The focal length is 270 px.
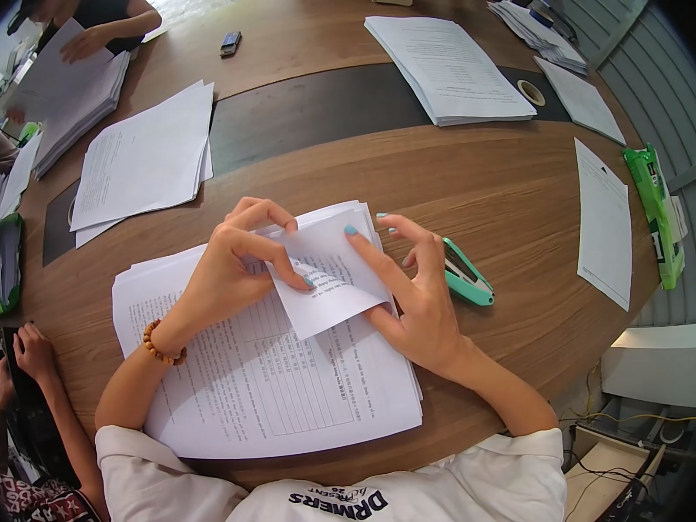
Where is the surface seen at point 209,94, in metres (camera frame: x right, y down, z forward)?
(-0.213, -0.263, 0.319)

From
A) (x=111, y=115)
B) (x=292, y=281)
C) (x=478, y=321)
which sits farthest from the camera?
(x=111, y=115)

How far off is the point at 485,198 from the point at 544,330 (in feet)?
0.646

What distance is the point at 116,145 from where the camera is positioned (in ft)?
1.014

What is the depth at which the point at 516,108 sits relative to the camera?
1.072 ft

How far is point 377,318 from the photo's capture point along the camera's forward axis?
21.6cm

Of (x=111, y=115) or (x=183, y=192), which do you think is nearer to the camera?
(x=183, y=192)

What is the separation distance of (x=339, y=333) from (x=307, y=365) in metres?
0.040

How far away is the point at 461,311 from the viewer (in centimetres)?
29.0

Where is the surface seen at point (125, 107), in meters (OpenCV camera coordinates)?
(-0.439, -0.312, 0.328)

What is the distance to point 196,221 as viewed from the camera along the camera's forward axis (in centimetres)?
29.6

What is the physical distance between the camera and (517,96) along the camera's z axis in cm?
33.7

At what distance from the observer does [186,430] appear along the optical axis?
198 mm

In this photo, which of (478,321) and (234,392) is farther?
(478,321)

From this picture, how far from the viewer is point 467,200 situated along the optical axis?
313 mm

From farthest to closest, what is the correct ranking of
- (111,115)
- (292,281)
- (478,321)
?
(111,115), (478,321), (292,281)

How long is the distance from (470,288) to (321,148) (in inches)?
9.57

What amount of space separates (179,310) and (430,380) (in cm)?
26.3

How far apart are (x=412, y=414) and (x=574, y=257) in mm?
343

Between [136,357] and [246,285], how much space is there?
0.127 metres

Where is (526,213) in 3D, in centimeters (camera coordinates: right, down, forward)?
(25.1, -6.6, 31.2)

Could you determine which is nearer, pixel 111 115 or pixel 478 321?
pixel 478 321

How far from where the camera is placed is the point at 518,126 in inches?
13.44
